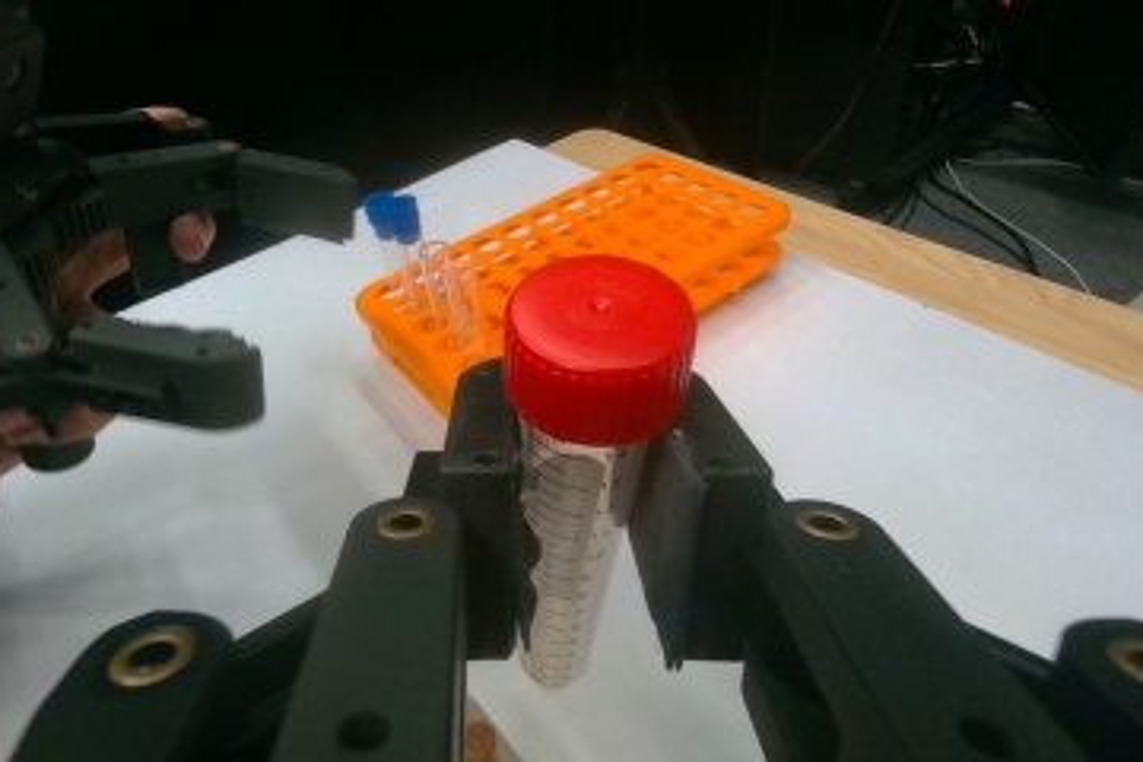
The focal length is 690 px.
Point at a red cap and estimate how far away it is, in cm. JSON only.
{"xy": [598, 325], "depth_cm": 7.7}
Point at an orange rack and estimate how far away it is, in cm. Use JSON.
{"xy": [665, 214], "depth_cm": 42.1}
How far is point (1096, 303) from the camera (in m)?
0.406
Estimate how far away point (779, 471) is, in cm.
32.4
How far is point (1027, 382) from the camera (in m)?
0.342
